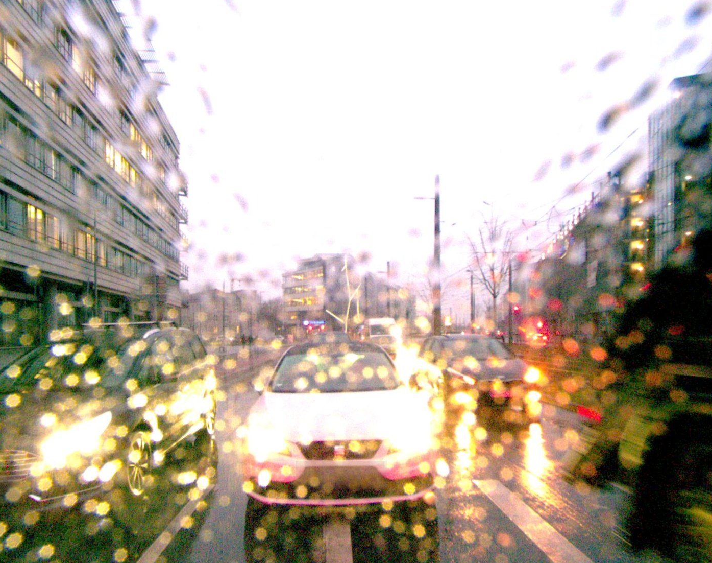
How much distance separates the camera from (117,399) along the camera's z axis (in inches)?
169

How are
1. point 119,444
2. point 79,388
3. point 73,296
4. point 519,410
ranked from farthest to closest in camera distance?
point 73,296 > point 519,410 > point 79,388 > point 119,444

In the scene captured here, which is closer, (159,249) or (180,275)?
(159,249)

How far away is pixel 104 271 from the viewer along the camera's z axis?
87.8ft

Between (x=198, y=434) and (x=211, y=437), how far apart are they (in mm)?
468

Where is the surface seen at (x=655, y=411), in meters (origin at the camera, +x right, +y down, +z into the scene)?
(1.64, 0.73, 2.65)

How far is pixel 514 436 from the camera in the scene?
23.7 ft

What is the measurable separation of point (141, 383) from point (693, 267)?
4.77m

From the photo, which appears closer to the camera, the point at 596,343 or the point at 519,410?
the point at 596,343

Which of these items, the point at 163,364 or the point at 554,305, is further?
the point at 554,305

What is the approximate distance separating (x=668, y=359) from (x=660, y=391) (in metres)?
0.18

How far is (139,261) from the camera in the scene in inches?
1343

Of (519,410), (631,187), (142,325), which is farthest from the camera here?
(142,325)

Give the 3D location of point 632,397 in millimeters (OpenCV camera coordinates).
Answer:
(1524, 664, 2680)

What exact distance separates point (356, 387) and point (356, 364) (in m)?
0.48

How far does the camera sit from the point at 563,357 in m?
29.4

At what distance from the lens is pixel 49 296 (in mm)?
21568

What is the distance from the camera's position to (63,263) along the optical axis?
71.8ft

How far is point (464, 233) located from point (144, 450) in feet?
48.4

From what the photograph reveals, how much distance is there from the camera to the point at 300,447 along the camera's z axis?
3621 mm

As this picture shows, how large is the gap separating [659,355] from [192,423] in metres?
5.48

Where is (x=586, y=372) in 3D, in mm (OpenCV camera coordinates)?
(1440, 592, 3032)

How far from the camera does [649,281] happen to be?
8.33ft
